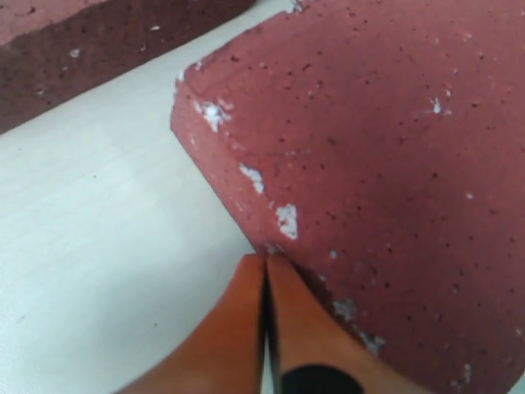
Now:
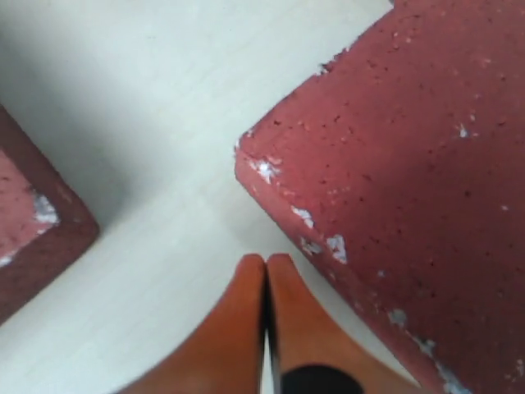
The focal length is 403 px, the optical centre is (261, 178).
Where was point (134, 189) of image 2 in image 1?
out of view
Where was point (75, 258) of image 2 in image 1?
[233, 13]
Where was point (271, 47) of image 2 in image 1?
out of view
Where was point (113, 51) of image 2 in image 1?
out of view
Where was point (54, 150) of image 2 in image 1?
out of view
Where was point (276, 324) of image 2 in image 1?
on the gripper
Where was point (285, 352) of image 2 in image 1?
on the gripper
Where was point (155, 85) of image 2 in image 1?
out of view
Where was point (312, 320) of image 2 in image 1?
on the gripper
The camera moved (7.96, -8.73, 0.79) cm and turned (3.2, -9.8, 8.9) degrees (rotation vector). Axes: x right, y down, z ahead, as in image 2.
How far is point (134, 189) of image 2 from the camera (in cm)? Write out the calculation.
Match in image 1: out of view, so can't triangulate
Estimated depth ≈ 17.1 cm
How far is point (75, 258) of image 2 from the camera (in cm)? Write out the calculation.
Match in image 1: (233, 13)
Lens distortion: small
Without the rotation = (233, 13) rotated by (-3.2, 9.8, -8.9) degrees = (279, 40)
Shift in y = 40 - 258 = -218 px
Pixels from centre = 40 - 178 = -138 px
Depth = (focal length * move down - pixels from centre * move ahead) / shift = (403 * (-8.73) - (-138) * 0.79) / (-218) = (-3518.19 - (-109.02)) / (-218) = -3409.17 / (-218) = 15.6 cm
